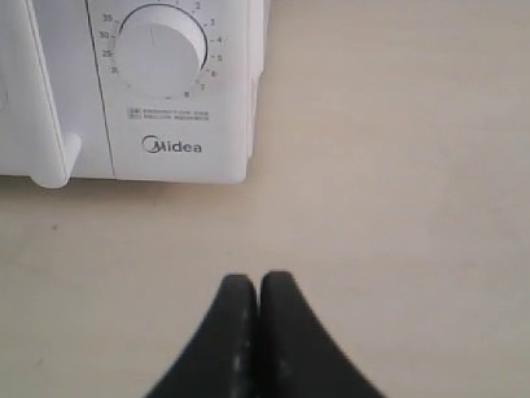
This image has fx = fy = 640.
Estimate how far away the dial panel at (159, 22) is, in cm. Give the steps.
True span ≈ 8.2 cm
Edge pixels: (90, 22), (246, 22)
Apparent span = 246 − 90 = 156 px
Depth = focal length × true span ÷ apparent span = 640 × 8.2 ÷ 156 = 33.6 cm
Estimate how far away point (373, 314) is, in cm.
33.9
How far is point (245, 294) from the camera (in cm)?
10.6
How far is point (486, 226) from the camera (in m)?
0.397
